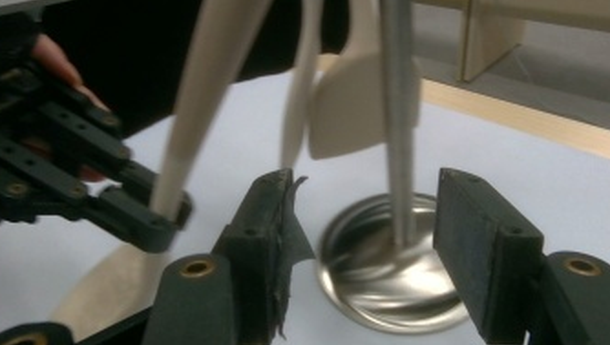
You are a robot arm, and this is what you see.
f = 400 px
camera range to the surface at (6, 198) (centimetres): 17.1
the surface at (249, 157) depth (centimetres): 46.7
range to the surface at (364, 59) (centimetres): 25.7
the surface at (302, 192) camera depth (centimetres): 40.9
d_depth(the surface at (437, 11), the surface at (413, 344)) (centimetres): 227.0
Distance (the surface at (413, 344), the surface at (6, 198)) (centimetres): 24.6
